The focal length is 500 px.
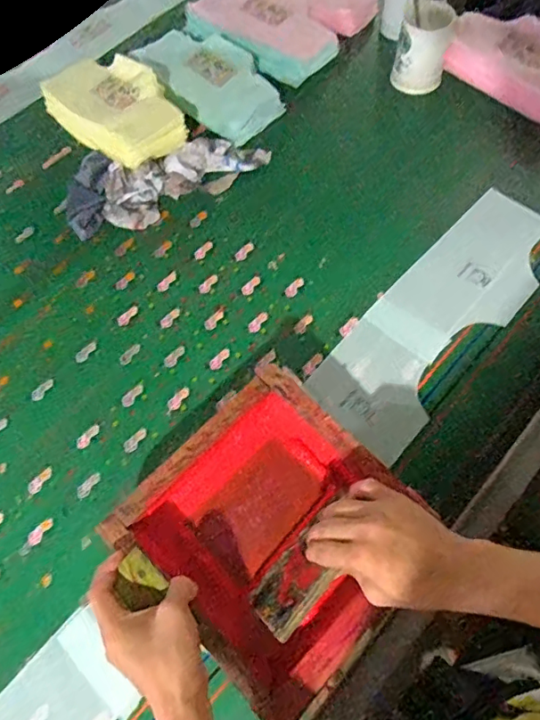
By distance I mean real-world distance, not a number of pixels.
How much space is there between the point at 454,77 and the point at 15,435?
898 mm

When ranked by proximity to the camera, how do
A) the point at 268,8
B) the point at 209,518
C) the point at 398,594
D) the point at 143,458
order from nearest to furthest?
the point at 398,594, the point at 209,518, the point at 143,458, the point at 268,8

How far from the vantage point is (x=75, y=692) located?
523mm

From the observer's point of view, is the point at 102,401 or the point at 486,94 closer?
the point at 102,401

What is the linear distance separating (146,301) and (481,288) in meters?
0.48

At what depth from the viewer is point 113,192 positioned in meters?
0.80

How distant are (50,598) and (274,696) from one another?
28.0cm

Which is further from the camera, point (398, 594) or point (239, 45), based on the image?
point (239, 45)

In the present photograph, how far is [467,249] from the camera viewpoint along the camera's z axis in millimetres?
726

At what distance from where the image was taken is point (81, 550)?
1.950 ft

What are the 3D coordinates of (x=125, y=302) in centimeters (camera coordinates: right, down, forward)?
(-21.2, -8.4, 73.9)

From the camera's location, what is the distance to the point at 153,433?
645mm

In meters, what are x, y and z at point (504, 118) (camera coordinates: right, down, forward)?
(0.396, -0.408, 0.855)

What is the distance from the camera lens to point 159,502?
507mm

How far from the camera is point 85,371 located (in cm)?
69.5

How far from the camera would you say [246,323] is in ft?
2.33

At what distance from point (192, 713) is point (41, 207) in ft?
2.45

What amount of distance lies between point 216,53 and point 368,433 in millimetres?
715

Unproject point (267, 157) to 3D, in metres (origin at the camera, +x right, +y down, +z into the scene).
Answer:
(-0.004, -0.332, 0.830)

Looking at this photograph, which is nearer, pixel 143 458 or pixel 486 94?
pixel 143 458

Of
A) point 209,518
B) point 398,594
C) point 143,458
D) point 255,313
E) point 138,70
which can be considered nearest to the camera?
point 398,594

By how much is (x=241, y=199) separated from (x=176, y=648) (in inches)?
24.62

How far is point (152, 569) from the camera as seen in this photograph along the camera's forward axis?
47.3 cm
